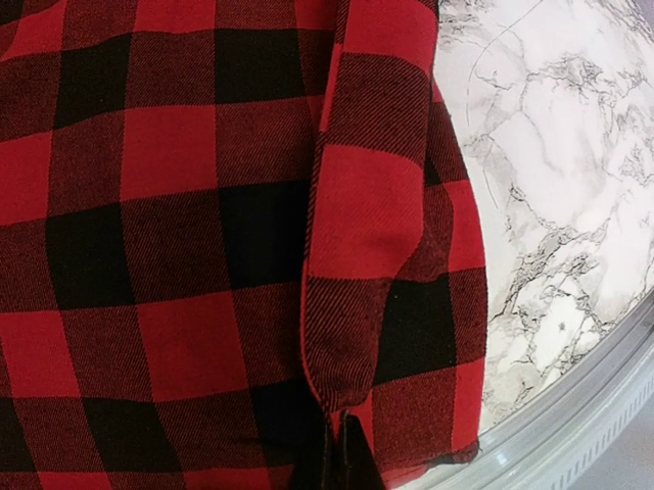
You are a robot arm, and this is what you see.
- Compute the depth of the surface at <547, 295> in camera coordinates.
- ~0.185 m
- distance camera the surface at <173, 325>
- ~0.122 m
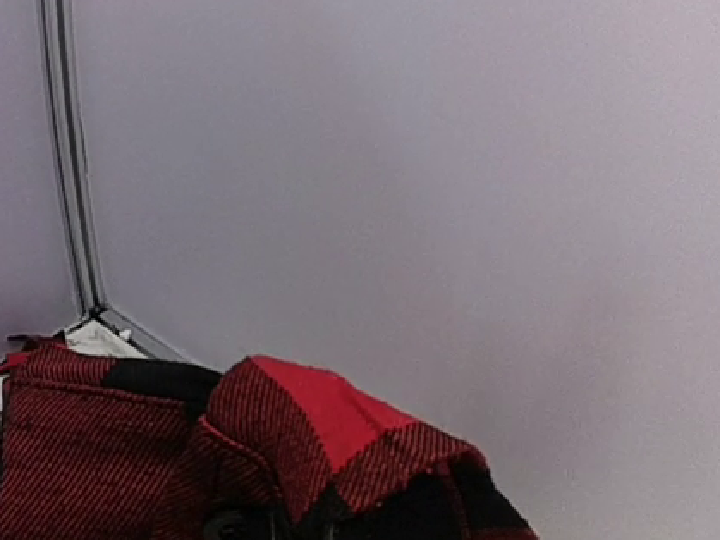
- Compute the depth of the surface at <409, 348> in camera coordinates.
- ~0.496 m
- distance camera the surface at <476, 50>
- ~0.362 m
